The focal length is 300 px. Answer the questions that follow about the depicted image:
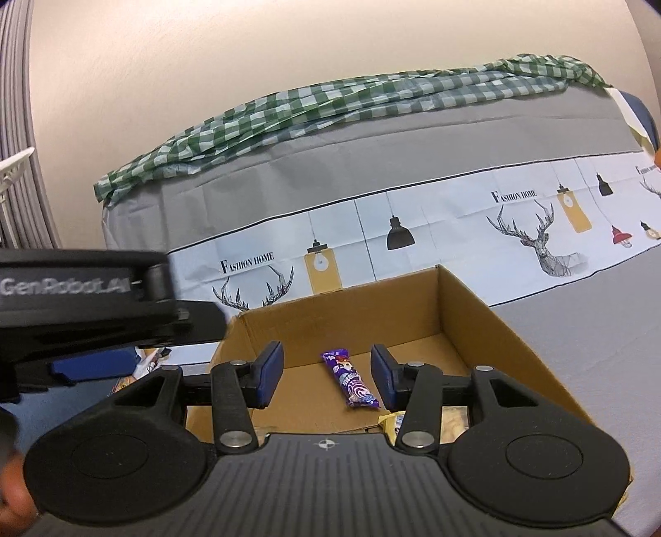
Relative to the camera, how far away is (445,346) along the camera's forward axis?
0.39 meters

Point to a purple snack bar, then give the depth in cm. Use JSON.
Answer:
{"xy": [351, 380], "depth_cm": 33.6}

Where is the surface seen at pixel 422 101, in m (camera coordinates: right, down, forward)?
(0.218, -0.401, 0.607)

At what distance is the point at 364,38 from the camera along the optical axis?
0.69m

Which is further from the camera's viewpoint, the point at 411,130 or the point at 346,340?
the point at 411,130

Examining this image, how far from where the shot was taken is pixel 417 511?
1.45 inches

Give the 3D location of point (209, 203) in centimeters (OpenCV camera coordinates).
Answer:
(-26.2, -16.0, 63.8)

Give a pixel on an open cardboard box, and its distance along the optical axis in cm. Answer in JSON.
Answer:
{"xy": [475, 314], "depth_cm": 29.4}

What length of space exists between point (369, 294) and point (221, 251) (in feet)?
1.29

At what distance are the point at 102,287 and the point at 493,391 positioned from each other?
113mm

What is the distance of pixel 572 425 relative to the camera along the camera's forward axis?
0.05 metres

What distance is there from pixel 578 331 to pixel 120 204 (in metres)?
0.95

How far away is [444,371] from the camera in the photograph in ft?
1.12

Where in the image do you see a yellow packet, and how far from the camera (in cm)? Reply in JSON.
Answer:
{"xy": [391, 424], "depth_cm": 27.9}

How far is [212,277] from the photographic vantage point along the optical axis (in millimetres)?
655

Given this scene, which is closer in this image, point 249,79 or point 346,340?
point 346,340

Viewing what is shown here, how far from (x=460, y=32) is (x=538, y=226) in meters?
0.66

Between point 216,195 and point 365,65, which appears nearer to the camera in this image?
point 216,195

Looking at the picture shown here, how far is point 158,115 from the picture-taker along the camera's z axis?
2.400 feet

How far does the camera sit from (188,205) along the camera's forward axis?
2.092 ft
